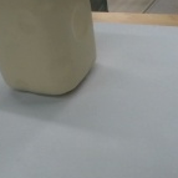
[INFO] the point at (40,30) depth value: 217 millimeters
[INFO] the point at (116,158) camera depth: 187 millimeters
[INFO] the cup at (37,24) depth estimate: 215 millimeters
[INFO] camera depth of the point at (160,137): 197 millimeters
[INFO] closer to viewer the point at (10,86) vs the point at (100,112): the point at (100,112)
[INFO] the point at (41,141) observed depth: 214 millimeters
